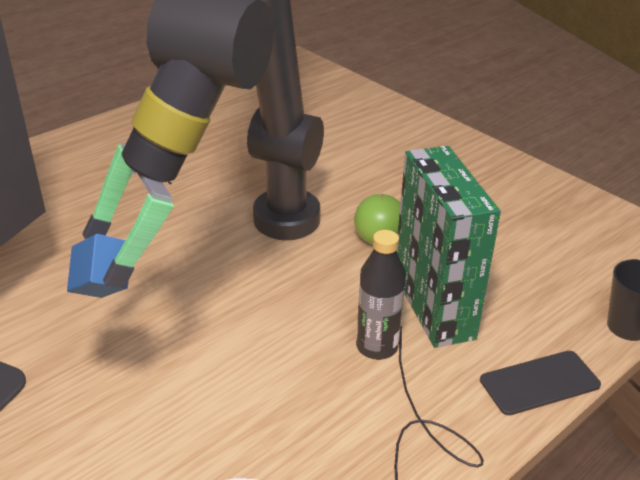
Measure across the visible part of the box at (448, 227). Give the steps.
True size ≈ 25.8 cm
Endpoints: (437, 347), (455, 154)
Size in the image = √((455 - 437)² + (347 - 154)²) = 194 px
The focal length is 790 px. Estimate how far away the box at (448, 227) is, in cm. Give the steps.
Distance = focal length × true size / size in the image = 790 × 25.8 / 194 = 105.1 cm
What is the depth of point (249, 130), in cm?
116.8
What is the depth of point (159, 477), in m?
0.889
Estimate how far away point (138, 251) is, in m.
0.778
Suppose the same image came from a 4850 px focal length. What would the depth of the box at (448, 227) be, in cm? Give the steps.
Distance = focal length × true size / size in the image = 4850 × 25.8 / 194 = 645.0 cm
